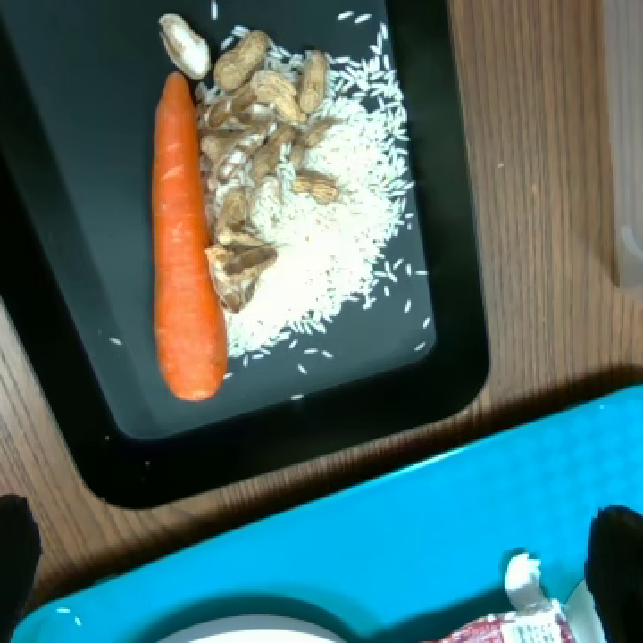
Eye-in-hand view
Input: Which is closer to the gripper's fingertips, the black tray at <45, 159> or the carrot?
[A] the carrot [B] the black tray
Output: A
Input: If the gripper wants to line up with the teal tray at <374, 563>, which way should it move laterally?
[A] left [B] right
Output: B
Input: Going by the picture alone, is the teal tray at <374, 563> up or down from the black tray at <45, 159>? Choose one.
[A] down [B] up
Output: A
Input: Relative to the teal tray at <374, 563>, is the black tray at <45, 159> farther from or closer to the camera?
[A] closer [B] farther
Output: A
